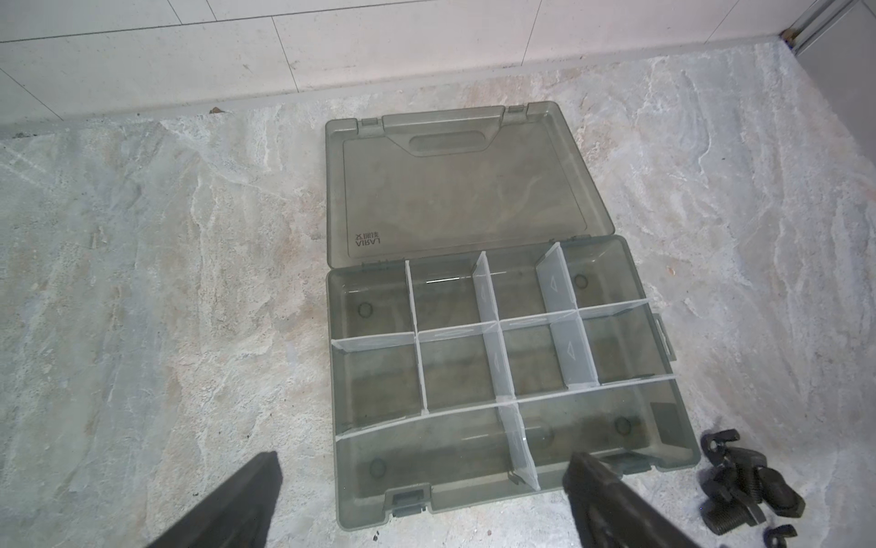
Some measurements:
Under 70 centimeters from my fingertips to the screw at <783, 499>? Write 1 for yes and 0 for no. 1
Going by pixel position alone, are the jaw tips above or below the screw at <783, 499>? above
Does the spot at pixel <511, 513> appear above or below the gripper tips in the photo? below
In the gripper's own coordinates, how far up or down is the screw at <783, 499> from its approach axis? down by 19.0 centimeters
